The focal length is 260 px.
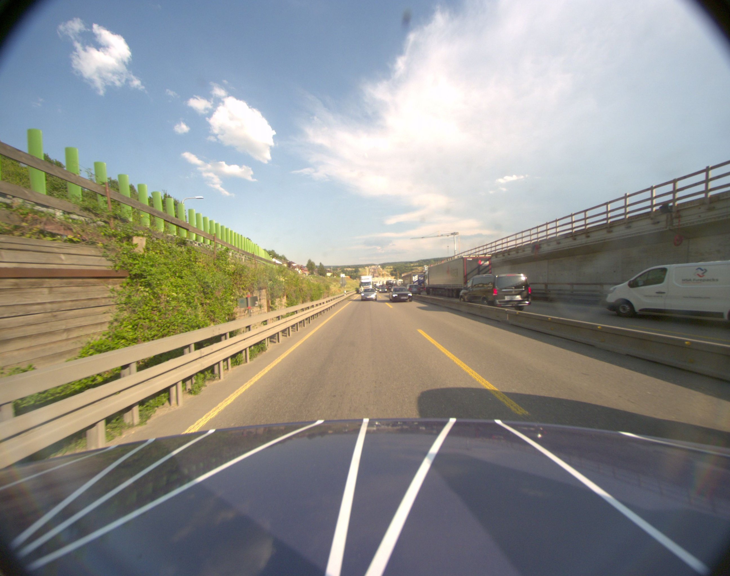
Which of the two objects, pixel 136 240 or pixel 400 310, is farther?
pixel 400 310

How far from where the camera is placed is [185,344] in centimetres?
449

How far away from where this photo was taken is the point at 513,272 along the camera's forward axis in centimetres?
2882

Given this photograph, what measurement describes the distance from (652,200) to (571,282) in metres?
8.27

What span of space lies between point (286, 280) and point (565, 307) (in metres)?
15.6

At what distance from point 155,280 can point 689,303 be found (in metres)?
6.95

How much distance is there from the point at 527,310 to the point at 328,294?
870 inches

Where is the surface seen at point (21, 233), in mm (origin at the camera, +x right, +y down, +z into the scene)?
(-4022, -673, 2992)

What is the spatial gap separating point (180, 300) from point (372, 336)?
5.41m

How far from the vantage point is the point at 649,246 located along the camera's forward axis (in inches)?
578

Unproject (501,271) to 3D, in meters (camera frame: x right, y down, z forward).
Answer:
(16.57, -2.36, 31.46)

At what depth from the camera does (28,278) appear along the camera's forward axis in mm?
2936

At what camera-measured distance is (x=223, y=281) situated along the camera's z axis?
24.2ft

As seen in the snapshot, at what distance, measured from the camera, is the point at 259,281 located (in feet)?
30.4

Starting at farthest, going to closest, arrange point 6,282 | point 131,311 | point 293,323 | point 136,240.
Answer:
point 293,323 → point 136,240 → point 131,311 → point 6,282

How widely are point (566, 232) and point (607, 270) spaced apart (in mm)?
3893

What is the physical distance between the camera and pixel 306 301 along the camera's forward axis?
1686 cm

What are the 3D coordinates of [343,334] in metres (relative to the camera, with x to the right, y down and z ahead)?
(-0.83, 1.56, 9.17)

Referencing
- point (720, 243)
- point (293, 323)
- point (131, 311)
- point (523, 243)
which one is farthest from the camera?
point (523, 243)

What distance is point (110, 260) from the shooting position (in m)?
3.88

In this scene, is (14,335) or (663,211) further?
(663,211)

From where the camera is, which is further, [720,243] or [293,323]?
[720,243]

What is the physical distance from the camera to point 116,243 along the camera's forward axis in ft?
13.4
